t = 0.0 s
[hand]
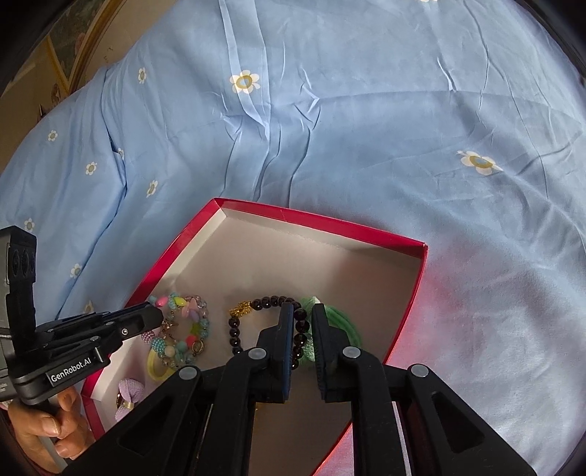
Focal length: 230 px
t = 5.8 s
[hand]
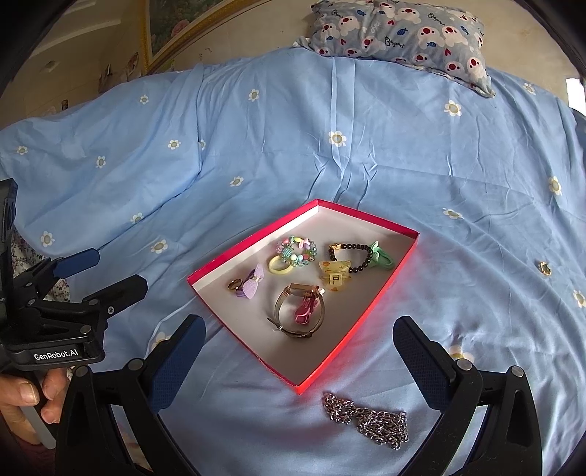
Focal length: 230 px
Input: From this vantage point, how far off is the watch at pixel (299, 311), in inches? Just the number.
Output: 9.5
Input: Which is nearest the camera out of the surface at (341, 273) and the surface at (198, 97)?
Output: surface at (341, 273)
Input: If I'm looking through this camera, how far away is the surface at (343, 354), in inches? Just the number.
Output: 8.0
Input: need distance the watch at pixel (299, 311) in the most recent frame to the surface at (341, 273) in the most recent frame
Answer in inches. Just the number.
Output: 2.9
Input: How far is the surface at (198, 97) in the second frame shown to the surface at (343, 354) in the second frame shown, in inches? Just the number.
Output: 38.3
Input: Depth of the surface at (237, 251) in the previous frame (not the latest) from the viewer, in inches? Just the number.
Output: 7.8
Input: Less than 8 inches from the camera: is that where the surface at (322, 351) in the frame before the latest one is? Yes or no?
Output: yes
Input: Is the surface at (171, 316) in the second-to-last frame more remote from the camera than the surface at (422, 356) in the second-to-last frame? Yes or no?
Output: yes
